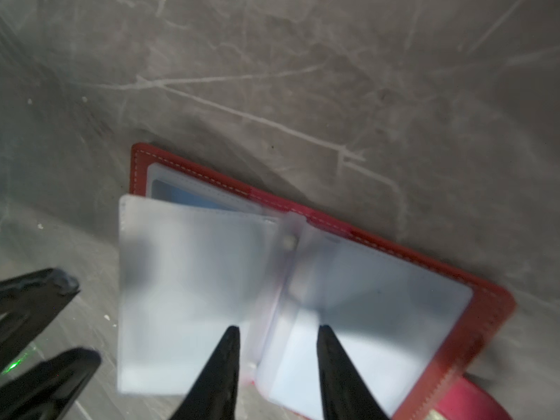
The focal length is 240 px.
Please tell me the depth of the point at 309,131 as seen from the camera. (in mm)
88

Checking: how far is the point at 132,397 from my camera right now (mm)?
181

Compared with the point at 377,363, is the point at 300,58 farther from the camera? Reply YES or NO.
NO.

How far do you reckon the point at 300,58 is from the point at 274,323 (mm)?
104

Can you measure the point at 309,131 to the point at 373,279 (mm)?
59

